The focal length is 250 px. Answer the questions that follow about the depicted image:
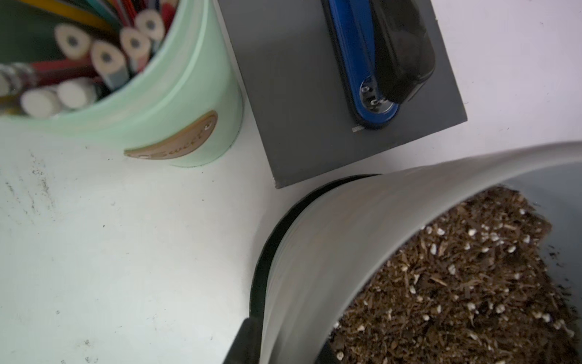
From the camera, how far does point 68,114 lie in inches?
3.04

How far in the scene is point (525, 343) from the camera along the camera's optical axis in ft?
0.479

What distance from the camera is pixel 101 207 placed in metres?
0.222

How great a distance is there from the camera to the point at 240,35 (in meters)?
0.197

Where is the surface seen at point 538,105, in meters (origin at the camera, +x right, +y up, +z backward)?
(0.251, 0.072, -0.263)

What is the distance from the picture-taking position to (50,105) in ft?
0.212

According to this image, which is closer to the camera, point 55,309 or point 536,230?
point 536,230

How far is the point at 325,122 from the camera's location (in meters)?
0.202

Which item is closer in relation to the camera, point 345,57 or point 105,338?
point 345,57

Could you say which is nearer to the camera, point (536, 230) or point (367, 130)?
point (536, 230)

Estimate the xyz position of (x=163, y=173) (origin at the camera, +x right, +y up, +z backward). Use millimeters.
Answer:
(-120, 7, -227)

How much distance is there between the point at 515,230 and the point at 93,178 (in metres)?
0.320

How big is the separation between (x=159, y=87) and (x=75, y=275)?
0.228 meters

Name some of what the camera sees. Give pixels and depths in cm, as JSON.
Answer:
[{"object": "pencil cup", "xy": [170, 98], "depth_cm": 10.0}]

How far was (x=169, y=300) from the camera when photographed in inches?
8.81

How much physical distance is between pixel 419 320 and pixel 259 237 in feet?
0.459

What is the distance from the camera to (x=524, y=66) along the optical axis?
0.263 m

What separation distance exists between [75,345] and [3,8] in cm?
25.1
